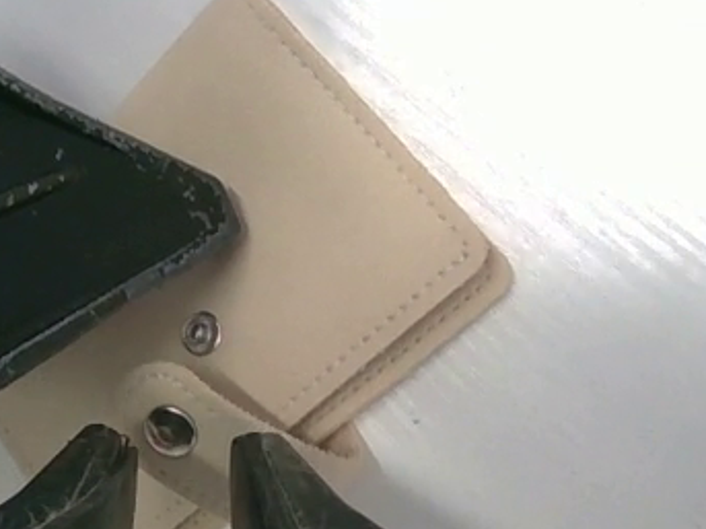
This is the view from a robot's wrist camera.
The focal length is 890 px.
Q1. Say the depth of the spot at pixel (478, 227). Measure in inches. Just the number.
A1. 7

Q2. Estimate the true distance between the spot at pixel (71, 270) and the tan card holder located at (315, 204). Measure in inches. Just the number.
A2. 2

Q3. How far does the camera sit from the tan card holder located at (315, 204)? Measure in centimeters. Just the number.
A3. 18

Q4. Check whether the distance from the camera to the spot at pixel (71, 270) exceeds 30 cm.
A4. No

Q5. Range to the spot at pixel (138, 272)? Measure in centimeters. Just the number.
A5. 15

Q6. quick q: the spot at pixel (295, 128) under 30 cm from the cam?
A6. Yes

